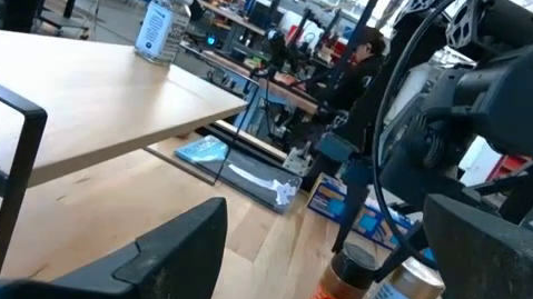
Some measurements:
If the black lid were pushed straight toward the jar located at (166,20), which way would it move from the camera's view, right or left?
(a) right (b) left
b
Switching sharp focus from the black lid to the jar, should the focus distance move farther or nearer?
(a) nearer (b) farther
b
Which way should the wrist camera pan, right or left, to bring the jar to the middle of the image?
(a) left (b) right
a
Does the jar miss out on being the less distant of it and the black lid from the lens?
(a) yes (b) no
a
